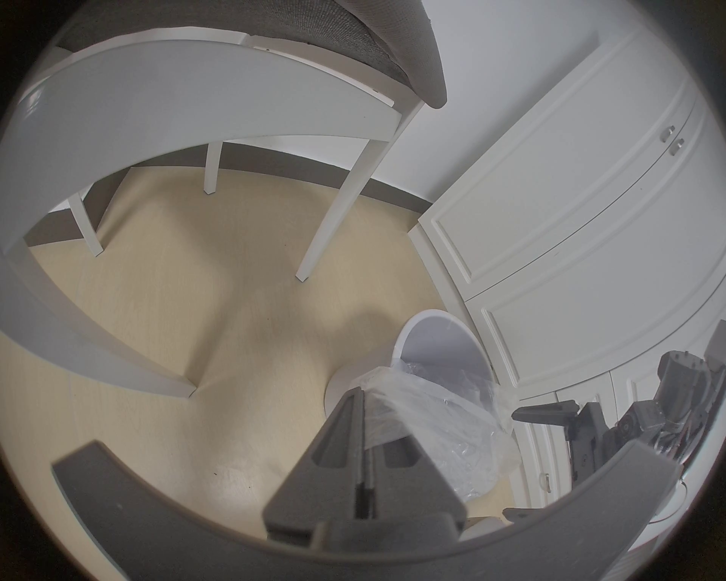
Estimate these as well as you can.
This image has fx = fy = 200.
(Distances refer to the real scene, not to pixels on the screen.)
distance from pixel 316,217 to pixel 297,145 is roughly twenty-six centimetres
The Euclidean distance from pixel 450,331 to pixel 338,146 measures sixty-eight centimetres.
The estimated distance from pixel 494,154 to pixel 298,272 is seventy-four centimetres.
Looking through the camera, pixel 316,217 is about sixty centimetres away.
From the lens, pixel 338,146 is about fifty-eight centimetres away.
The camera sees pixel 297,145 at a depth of fifty-three centimetres.
